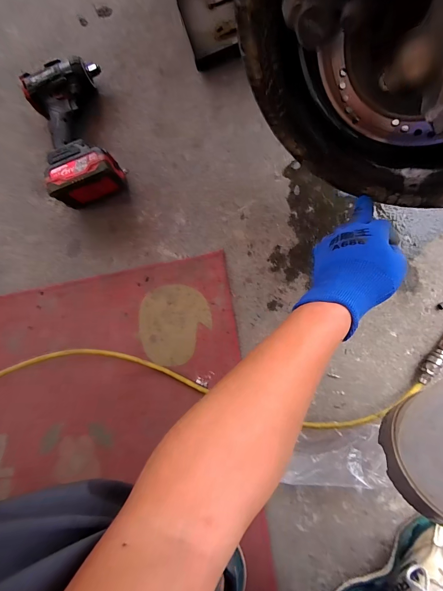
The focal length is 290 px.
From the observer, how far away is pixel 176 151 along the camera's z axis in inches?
20.34

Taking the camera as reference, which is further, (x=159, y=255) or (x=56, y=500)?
(x=159, y=255)

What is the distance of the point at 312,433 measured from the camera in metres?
0.461

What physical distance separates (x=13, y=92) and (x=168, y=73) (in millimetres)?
281

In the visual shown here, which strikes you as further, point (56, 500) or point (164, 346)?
point (164, 346)

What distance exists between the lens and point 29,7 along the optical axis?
52.3 cm

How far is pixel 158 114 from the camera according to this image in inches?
20.43

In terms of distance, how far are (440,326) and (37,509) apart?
55.1cm

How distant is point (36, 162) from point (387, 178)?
0.575 metres

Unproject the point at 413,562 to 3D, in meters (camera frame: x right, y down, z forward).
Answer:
(0.257, 0.358, 0.389)

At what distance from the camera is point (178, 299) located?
51.8cm

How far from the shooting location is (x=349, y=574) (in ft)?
1.442

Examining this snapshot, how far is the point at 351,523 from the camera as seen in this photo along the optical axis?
17.55 inches

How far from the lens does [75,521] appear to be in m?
0.198

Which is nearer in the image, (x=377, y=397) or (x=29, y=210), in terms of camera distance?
(x=377, y=397)

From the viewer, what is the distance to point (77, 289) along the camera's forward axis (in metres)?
0.529

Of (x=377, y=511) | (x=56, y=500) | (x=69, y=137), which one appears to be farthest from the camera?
(x=69, y=137)

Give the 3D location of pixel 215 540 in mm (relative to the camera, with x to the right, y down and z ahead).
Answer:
(-3, 152, 180)

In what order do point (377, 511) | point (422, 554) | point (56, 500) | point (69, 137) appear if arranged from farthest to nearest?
point (69, 137) → point (377, 511) → point (422, 554) → point (56, 500)

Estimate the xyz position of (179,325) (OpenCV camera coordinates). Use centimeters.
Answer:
(-7.3, 5.3, 51.3)

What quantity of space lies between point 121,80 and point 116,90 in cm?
2.1

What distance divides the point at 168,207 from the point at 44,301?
11.59 inches

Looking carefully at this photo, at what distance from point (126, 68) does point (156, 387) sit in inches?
22.69
